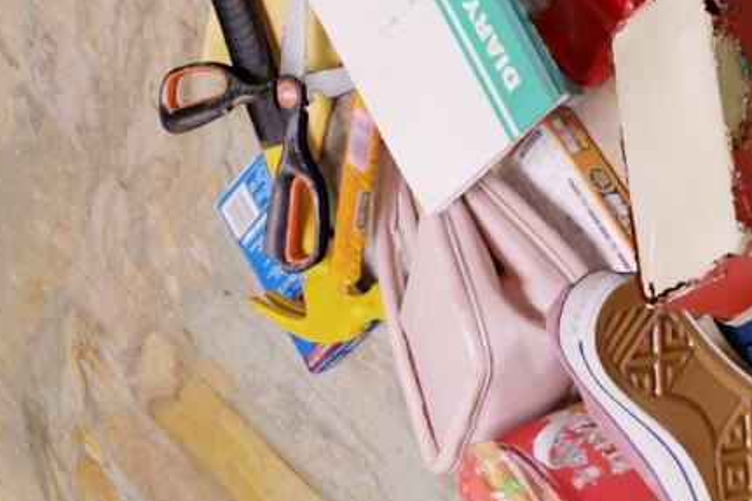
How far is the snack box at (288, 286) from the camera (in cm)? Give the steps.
Edges: (243, 171), (325, 372)
Actual size: about 16.4 cm
Apparent size = sqrt((325 - 243)^2 + (372 - 171)^2) = 217 px
Focal length: about 1600 px
Depth = focal length * actual size / apparent size = 1600 * 16.4 / 217 = 120.9 cm
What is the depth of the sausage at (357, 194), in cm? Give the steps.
Edges: (363, 105), (344, 293)
Actual size: about 12.6 cm
Apparent size = sqrt((363 - 344)^2 + (293 - 105)^2) = 189 px
Depth = focal length * actual size / apparent size = 1600 * 12.6 / 189 = 106.7 cm
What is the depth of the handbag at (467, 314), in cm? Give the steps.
Edges: (387, 154), (448, 473)
Actual size: about 20.9 cm
Apparent size = sqrt((448 - 387)^2 + (473 - 154)^2) = 325 px
Depth = focal length * actual size / apparent size = 1600 * 20.9 / 325 = 102.9 cm
